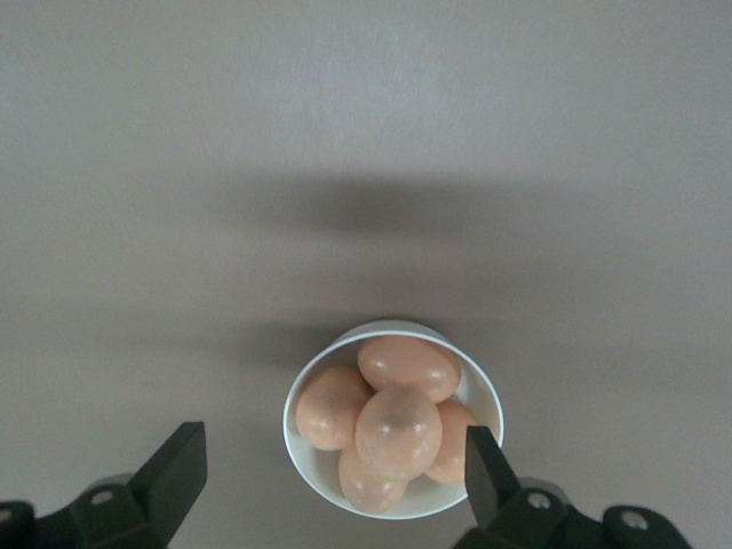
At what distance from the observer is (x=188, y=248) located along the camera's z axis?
0.870ft

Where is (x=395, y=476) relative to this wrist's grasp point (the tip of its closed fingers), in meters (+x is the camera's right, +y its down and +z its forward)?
(0.024, 0.038, 0.052)

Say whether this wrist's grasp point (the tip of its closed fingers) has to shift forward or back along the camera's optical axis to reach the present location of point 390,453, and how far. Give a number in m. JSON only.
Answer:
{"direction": "forward", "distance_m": 0.049}

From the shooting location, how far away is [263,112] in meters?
0.24

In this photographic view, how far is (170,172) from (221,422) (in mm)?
165

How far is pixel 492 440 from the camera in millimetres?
135

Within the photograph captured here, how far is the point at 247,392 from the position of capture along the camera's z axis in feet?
0.95

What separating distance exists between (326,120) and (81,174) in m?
0.15

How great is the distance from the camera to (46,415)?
0.30 metres

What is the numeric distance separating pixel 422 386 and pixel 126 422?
8.25 inches

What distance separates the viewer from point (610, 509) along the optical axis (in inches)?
3.96

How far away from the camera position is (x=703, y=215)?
0.24 m

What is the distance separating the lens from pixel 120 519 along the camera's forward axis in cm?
9.9

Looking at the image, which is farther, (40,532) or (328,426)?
(328,426)

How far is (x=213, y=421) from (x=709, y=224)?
0.33 metres

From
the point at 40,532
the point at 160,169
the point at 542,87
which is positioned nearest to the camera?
the point at 40,532

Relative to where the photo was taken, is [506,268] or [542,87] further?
[506,268]

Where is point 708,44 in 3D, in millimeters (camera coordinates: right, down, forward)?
(170, -117, 221)

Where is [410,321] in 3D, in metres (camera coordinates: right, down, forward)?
(0.025, 0.028, 0.268)

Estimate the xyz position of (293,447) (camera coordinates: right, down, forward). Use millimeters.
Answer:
(-43, 97, 250)

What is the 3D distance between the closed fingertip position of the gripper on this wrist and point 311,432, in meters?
0.08

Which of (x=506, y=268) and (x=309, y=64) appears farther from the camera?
(x=506, y=268)

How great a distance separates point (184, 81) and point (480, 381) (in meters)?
0.23

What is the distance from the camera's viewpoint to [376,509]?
0.814 feet

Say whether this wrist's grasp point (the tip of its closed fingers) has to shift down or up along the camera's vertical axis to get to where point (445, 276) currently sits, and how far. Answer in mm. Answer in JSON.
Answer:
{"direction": "up", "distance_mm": 60}

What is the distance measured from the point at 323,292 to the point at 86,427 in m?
0.20

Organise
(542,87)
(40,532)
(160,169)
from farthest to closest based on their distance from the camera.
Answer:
(160,169) → (542,87) → (40,532)
